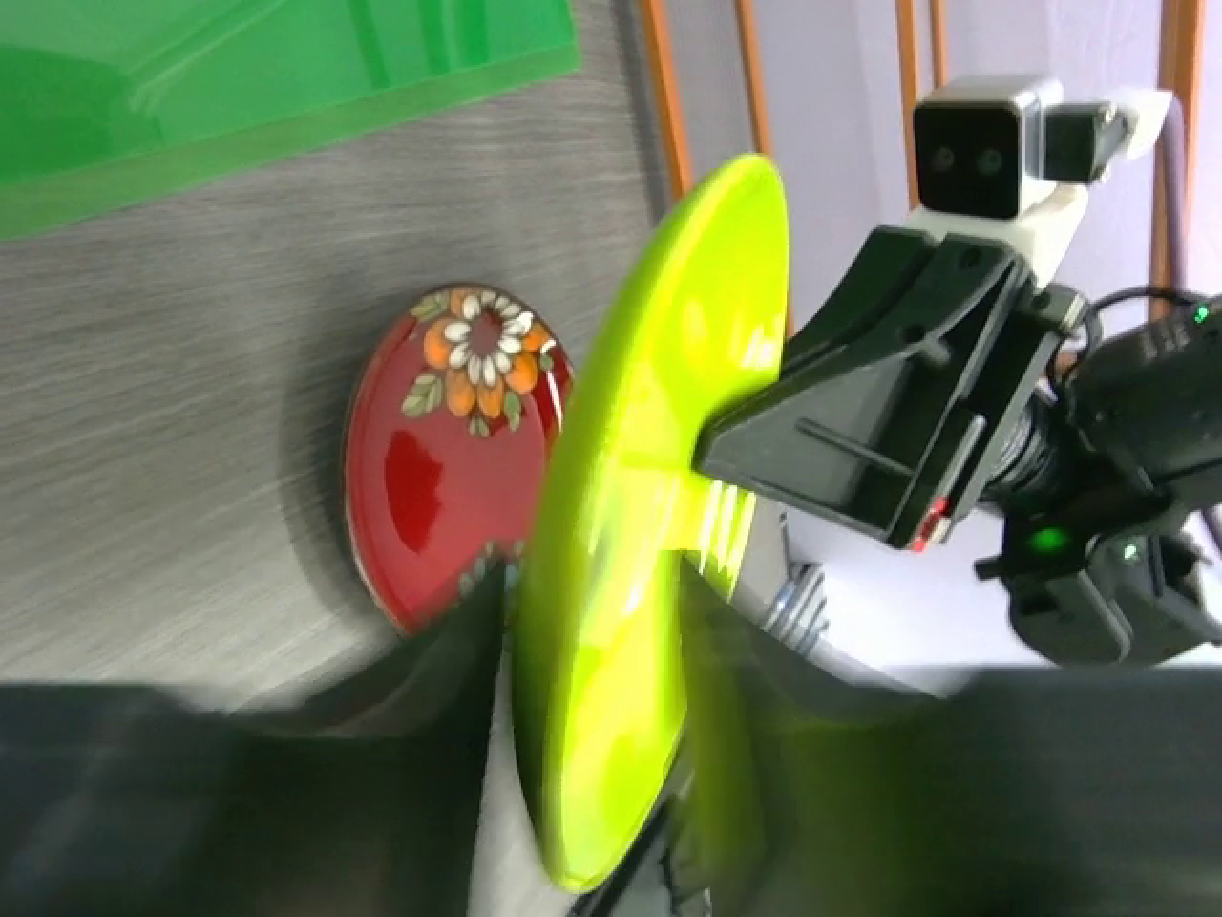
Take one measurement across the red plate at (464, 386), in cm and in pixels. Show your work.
Physical size ≈ 14.8 cm
Edge pixels: (397, 625), (491, 290)
Apparent size = √((491 − 397)² + (625 − 290)²) = 348 px
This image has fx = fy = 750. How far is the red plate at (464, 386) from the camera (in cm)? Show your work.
Distance = focal length × physical size / apparent size = 750 × 14.8 / 348 = 31.9 cm
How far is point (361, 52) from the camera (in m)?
0.281
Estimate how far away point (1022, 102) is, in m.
0.233
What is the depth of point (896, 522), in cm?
23.2
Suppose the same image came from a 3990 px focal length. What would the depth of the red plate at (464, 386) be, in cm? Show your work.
Distance = focal length × physical size / apparent size = 3990 × 14.8 / 348 = 169.7 cm
